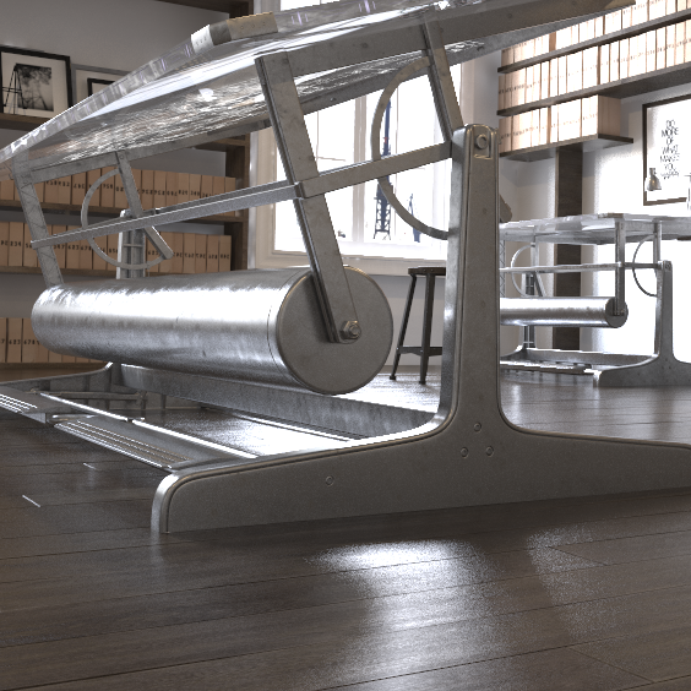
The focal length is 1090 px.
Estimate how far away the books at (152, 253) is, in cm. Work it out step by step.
Opposite edges: (147, 235), (147, 275)
True size ~ 21.4 cm
Size in the image = 275 - 235 = 40 px
Distance = focal length * true size / size in the image = 1090 * 21.4 / 40 = 583.1 cm
